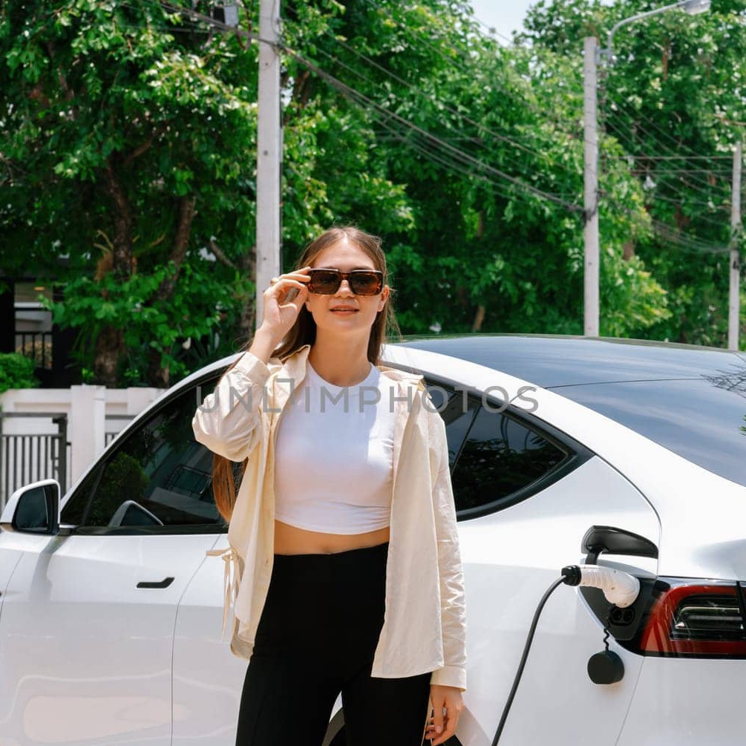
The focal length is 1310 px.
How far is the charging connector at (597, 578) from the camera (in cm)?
242.8
